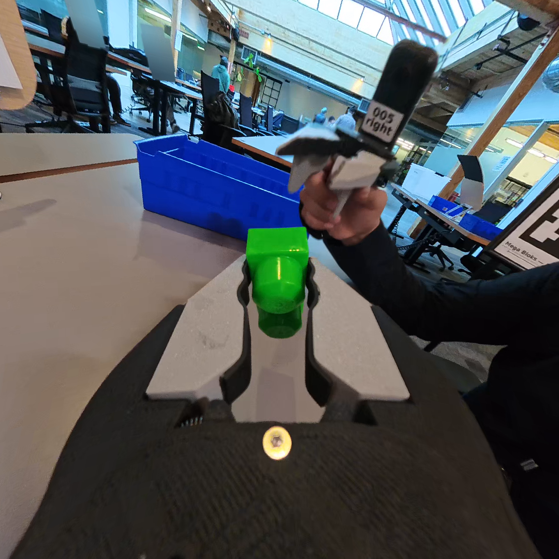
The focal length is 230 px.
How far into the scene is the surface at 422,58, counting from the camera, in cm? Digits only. 20.9
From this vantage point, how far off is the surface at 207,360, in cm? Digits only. 7.2
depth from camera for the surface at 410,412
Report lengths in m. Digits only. 0.059
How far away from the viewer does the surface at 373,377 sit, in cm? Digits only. 6.7
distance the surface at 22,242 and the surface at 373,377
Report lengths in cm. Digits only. 36.7
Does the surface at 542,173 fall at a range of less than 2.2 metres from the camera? Nope.
